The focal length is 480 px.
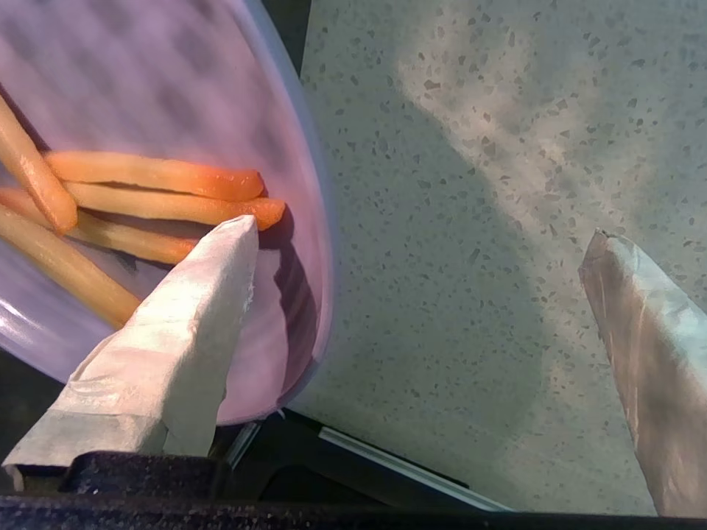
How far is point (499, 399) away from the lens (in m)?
0.241

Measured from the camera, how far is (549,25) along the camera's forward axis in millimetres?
149

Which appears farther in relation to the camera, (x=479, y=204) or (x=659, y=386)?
(x=479, y=204)

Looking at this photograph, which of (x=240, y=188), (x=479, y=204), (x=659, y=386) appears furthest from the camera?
(x=479, y=204)

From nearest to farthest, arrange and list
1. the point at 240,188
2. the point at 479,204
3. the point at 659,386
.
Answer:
the point at 659,386, the point at 240,188, the point at 479,204

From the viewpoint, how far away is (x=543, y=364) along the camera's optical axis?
8.65 inches

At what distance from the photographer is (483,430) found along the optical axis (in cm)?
25.7

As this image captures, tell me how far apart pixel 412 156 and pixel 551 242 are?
0.066 metres

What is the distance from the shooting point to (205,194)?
0.444 ft

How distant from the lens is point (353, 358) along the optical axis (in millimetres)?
263

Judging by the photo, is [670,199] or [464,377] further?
[464,377]

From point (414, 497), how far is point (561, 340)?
12.1cm

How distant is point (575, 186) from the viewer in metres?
0.173

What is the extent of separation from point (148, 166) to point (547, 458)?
0.236m

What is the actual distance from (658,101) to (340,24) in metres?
0.112

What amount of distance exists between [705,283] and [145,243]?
20.1cm

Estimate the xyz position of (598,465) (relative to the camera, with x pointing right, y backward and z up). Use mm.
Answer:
(127, -237, -104)

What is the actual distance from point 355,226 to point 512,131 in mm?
80

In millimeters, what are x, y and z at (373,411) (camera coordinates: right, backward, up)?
(12, -281, -87)

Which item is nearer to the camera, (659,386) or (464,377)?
(659,386)

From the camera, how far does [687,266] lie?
0.561ft

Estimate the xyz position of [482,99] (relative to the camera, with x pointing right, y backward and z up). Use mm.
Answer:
(46, -169, 60)

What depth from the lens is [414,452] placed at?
0.940 ft
